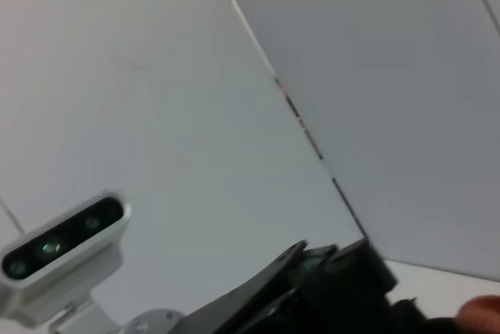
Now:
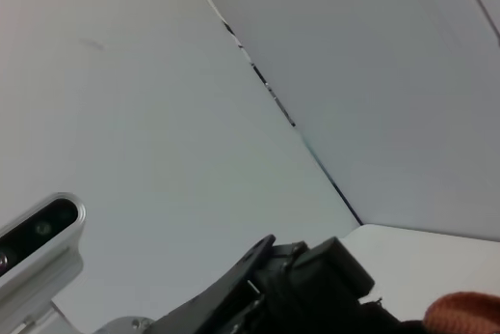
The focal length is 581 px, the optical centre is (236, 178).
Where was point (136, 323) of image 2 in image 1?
[169, 316]
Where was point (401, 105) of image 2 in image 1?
[428, 145]
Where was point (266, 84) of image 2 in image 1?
[297, 115]
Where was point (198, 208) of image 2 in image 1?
[222, 229]
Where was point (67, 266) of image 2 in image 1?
[109, 261]
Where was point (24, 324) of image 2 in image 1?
[65, 310]
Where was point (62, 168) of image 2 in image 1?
[95, 179]
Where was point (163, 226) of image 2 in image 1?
[186, 243]
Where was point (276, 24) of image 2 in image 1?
[313, 59]
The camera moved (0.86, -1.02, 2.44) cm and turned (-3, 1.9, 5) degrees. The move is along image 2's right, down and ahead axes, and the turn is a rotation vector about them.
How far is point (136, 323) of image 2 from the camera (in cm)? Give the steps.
Match in image 1: (169, 316)
Lens distortion: small
With the camera's turn undone = (169, 316) rotated by (3, -1.9, -5) degrees = (161, 291)
Parallax in y = 291 - 323 = -32 px
Pixels from centre = 291 - 178 = 113 px
Depth = (focal length * move down - pixels from centre * move ahead) / parallax = (581 * (-1.02) - 113 * 2.44) / (-32) = (-592.62 - 275.72) / (-32) = -868.34 / (-32) = 27.1 cm
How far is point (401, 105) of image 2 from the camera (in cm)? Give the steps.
Match in image 1: (428, 145)
Lens distortion: small
With the camera's turn undone = (428, 145) rotated by (3, -1.9, -5) degrees = (403, 99)
Parallax in y = 99 - 105 = -6 px, too small to triangulate
Estimated depth ≈ 60.0 cm
